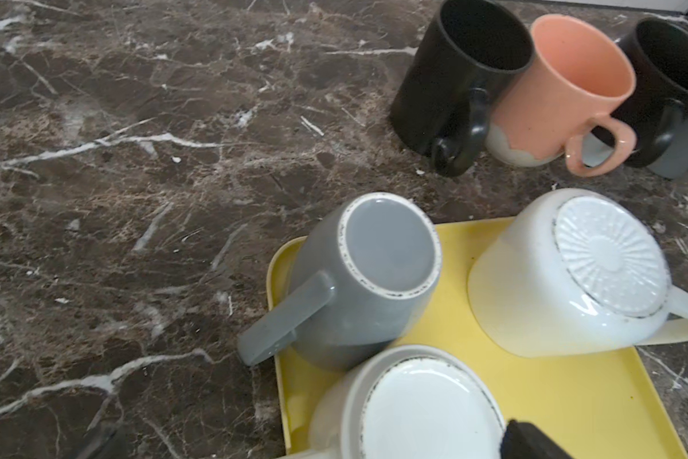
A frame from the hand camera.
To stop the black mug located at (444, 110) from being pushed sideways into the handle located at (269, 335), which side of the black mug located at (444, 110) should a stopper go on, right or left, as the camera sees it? left
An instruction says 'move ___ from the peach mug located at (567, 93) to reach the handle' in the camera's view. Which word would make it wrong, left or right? right
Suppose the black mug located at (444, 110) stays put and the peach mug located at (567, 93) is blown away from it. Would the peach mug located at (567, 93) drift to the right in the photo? yes
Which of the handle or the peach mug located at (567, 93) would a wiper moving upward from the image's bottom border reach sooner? the handle
